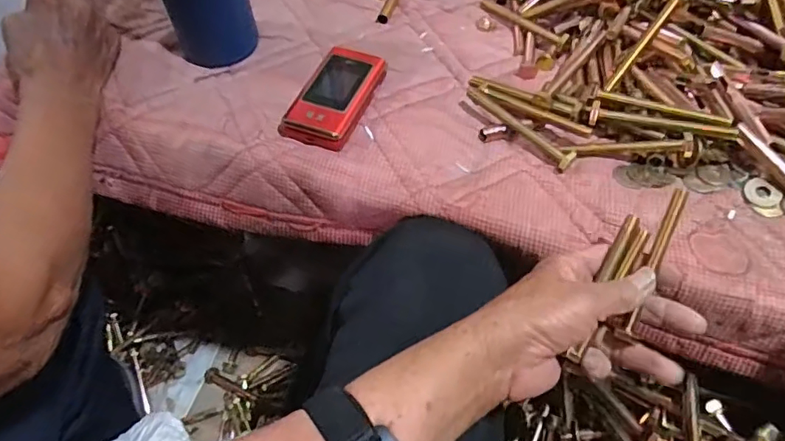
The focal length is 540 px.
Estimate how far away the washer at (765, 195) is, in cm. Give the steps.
Edge pixels: (742, 194), (783, 194)
Physical size parallel to the image plane ≈ 3.0 cm
Size in pixels = 783 − 742 = 41 px
Distance = focal length × physical size / size in pixels = 540 × 3.0 / 41 = 39.5 cm
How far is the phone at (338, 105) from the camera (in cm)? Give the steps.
Edge pixels: (359, 51), (304, 144)
Physical size parallel to the image plane ≈ 9.5 cm
Size in pixels = √((359 − 304)² + (144 − 51)²) = 108 px
Distance = focal length × physical size / size in pixels = 540 × 9.5 / 108 = 47.5 cm
